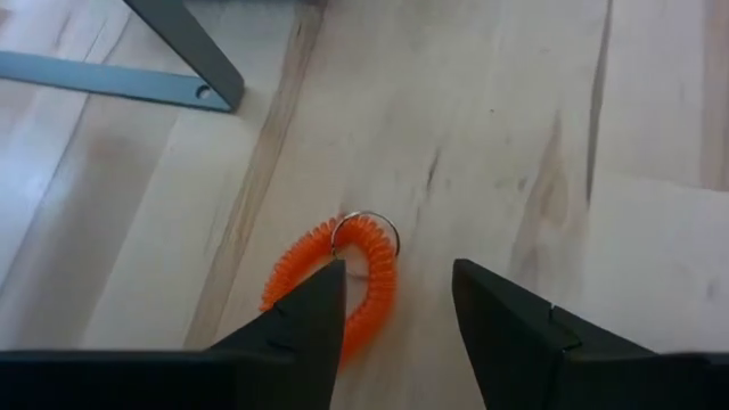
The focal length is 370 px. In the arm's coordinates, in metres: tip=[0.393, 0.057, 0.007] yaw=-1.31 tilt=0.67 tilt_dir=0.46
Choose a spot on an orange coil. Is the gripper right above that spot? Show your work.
Orange coil: pixel (360, 234)
Spot straight below the gripper: (406, 280)
Gap right in the picture ~ -0.016 m
Gap up in the picture ~ 0.016 m
Picture right, in the arm's axes = (cos(yaw), sin(yaw)) = (cos(-1.31), sin(-1.31)) = (0.258, -0.966)
Picture up, in the arm's axes = (-sin(yaw), cos(yaw)) = (0.966, 0.258)
Move = gap right * picture right + gap up * picture up = -0.016 * (0.258, -0.966) + 0.016 * (0.966, 0.258) = (0.011, 0.020) m
Goal = tip + move = (0.393, 0.057) + (0.011, 0.020) = (0.404, 0.077) m
Distance to move = sqrt(0.011**2 + 0.020**2) = 0.023 m
Lined up (within 0.02 m)? 0.023 >= 0.02, so no
